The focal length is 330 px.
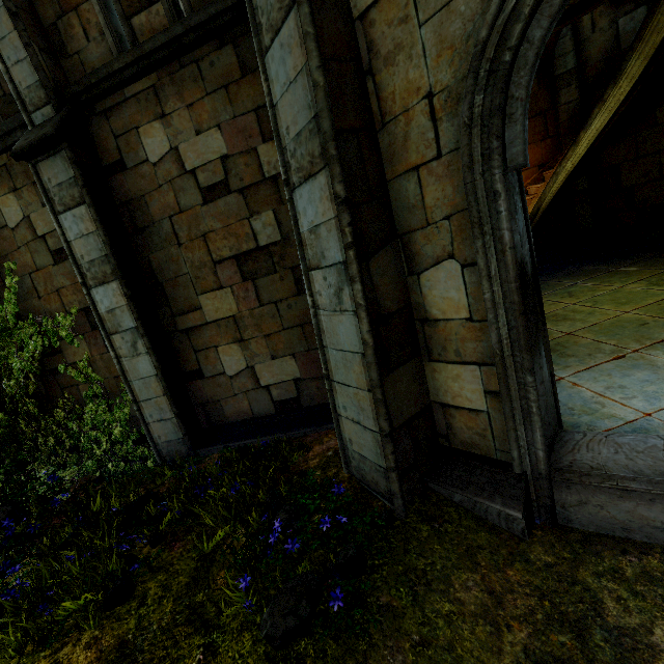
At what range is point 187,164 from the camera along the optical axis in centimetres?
494

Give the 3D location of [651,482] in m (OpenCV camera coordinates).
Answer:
(2.38, 1.13, 2.48)

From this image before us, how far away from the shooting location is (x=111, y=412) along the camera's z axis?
5812mm

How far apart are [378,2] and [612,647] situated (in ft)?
15.6

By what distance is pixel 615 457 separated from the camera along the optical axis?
2.79 metres

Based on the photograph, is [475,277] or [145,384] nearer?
[475,277]

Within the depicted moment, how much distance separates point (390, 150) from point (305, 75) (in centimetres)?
90

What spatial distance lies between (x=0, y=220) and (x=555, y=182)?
1098 cm

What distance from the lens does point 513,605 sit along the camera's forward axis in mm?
2393

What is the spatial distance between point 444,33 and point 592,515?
12.8 ft

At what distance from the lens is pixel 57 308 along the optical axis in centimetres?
596

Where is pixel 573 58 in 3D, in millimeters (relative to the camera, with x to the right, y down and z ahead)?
(6068, -6877, 8352)

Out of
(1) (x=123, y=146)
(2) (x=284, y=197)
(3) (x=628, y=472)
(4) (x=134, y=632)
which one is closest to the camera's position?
(3) (x=628, y=472)

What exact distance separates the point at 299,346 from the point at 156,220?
3.00m

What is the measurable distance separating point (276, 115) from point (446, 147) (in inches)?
65.2

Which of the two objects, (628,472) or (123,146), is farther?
(123,146)

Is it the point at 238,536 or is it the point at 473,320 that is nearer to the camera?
the point at 473,320

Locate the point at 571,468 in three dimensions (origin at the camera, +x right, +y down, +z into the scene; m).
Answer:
(2.03, 1.16, 2.81)

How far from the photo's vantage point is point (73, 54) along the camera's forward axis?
4910 millimetres

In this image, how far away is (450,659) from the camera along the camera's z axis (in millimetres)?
2137

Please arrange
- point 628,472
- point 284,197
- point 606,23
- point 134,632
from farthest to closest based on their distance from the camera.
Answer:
point 606,23, point 284,197, point 134,632, point 628,472

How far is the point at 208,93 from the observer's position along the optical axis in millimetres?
4668

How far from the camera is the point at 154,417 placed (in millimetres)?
5457
